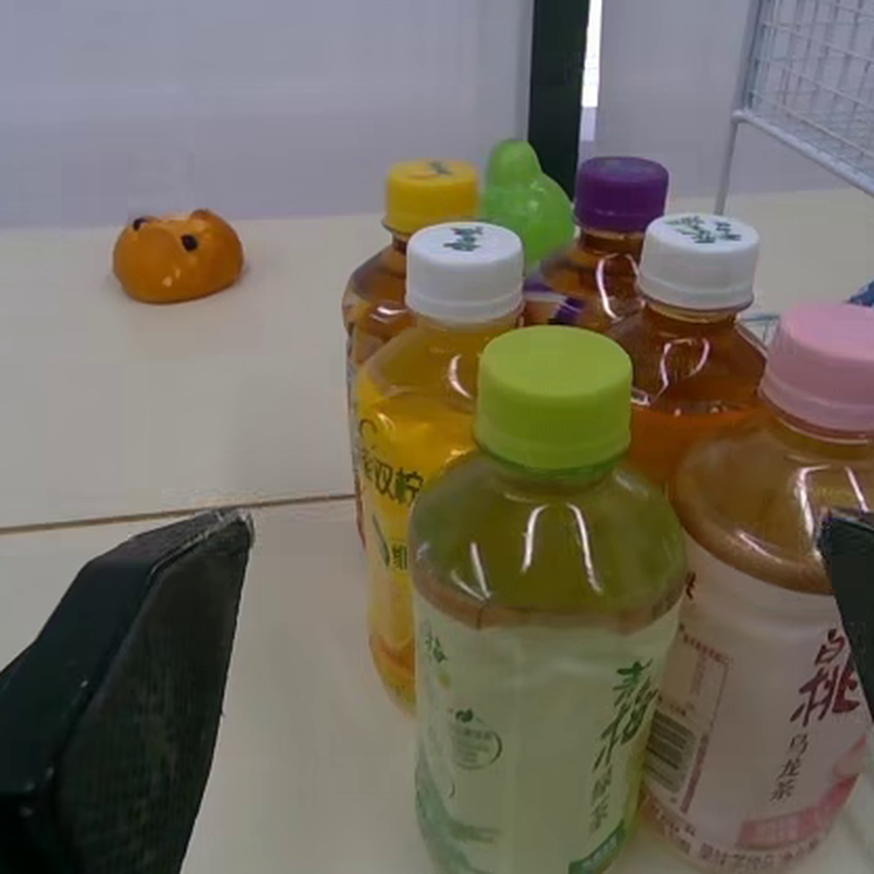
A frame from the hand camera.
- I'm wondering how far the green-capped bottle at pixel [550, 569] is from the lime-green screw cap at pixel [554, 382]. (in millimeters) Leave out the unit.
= 36
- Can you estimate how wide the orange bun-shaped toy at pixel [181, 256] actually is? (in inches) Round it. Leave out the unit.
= 2
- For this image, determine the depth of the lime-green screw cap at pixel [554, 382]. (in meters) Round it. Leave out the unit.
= 0.15
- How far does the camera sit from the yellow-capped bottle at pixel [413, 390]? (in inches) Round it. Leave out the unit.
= 8
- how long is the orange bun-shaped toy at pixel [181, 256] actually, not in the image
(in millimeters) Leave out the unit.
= 83
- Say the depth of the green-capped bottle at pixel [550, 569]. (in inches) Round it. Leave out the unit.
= 6
